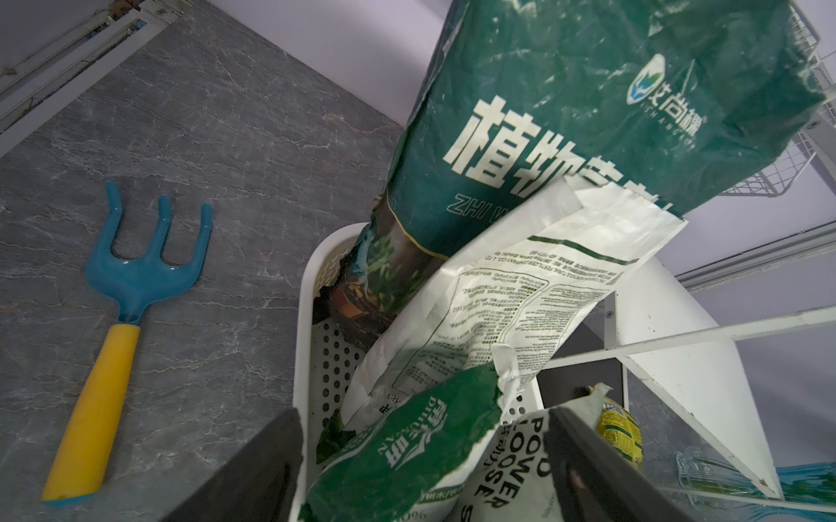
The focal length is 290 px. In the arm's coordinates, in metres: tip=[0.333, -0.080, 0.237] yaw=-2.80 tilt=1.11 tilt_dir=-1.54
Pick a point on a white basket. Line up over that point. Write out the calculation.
White basket: at (326, 356)
Where the gripper would land: (287, 440)
Offset right in the image ~ 0.020 m
Offset up in the image ~ 0.068 m
Image right, in the arm's axes = (cos(yaw), sin(yaw)) = (cos(-2.80), sin(-2.80)) = (-0.942, -0.335)
Image up, in the arm's axes = (-sin(yaw), cos(yaw)) = (0.335, -0.942)
Move = offset right * image right + offset up * image up = 0.020 * (-0.942, -0.335) + 0.068 * (0.335, -0.942) = (0.004, -0.071) m
Goal = tip + move = (0.333, -0.080) + (0.004, -0.071) = (0.337, -0.151) m
Distance to move = sqrt(0.004**2 + (-0.071)**2) = 0.071 m
Already lined up (within 0.02 m)? 0.071 >= 0.02, so no
